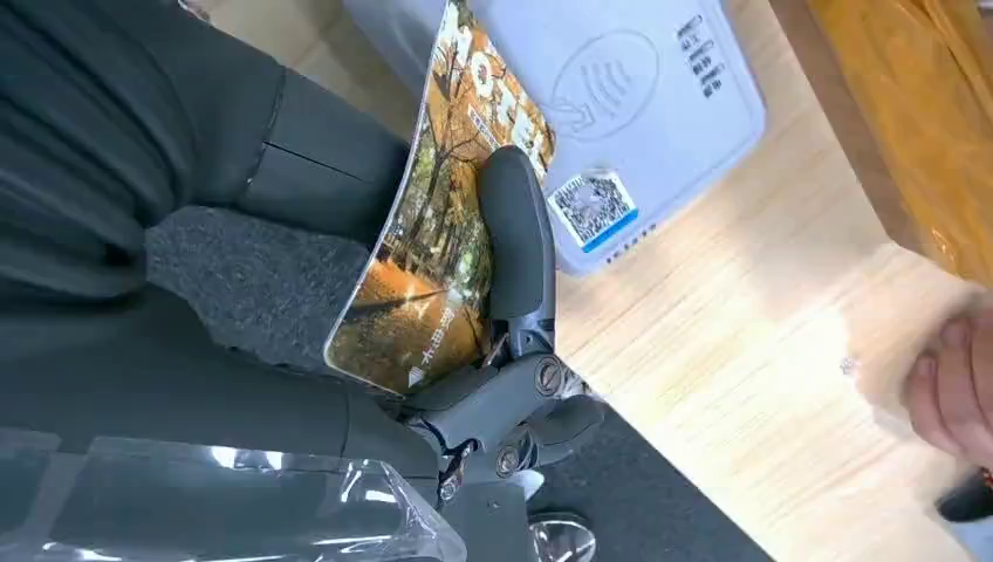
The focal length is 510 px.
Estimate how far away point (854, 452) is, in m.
0.299
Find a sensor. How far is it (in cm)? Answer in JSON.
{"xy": [656, 93], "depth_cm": 14.9}
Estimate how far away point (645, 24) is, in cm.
14.0
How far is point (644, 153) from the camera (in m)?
0.156
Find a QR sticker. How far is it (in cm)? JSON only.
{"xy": [593, 208], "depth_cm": 16.1}
